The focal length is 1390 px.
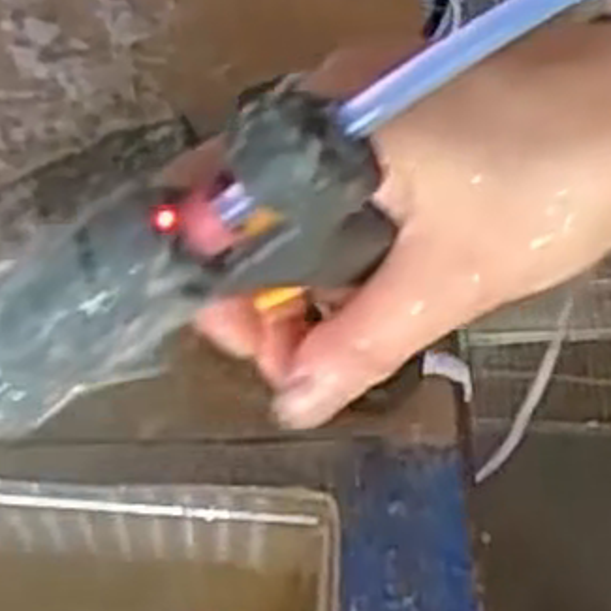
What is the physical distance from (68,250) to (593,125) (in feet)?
0.38

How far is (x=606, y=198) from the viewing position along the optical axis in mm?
306

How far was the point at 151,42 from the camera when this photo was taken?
0.70 m

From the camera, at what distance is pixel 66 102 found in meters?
0.69

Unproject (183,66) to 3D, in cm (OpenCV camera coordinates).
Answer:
(-6.2, -12.2, 70.0)

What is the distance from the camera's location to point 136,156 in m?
0.64

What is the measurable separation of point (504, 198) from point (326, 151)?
2.23 inches

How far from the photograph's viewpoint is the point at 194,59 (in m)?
0.70

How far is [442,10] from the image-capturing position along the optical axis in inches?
36.75

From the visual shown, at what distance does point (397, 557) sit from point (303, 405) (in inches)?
10.84

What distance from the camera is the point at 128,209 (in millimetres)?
288

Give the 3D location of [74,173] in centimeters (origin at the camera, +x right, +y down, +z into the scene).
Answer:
(-10.4, -5.9, 62.0)

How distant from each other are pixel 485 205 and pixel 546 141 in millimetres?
19

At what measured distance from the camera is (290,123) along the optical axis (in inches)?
10.50

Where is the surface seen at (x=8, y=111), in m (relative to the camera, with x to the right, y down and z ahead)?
(-0.149, -0.097, 0.690)

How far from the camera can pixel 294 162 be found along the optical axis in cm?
26.7
